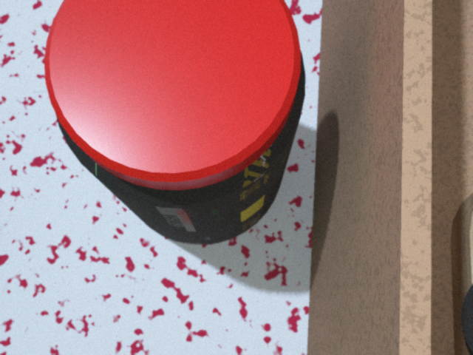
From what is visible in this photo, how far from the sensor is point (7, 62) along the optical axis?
0.313 m

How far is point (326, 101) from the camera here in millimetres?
270

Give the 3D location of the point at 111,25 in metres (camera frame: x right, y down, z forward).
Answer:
(-0.034, -0.041, 0.173)

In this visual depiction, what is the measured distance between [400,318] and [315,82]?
0.203m

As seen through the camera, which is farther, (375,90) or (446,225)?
(446,225)

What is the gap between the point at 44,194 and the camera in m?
0.299

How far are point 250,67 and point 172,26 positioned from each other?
2.4cm

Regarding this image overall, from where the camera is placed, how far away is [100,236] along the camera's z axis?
11.60 inches

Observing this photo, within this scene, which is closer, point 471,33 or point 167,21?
point 167,21

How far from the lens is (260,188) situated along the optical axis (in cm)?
20.8

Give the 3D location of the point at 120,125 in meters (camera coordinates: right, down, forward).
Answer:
(-0.031, -0.014, 0.167)

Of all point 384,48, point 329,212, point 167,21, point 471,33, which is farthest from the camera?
point 471,33

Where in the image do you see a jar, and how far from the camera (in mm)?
(179, 106), 168 mm

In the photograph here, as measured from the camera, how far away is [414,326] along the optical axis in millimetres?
120

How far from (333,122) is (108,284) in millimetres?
128

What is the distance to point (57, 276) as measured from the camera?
11.45 inches

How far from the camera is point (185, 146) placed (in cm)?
16.6

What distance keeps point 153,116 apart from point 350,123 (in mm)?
65
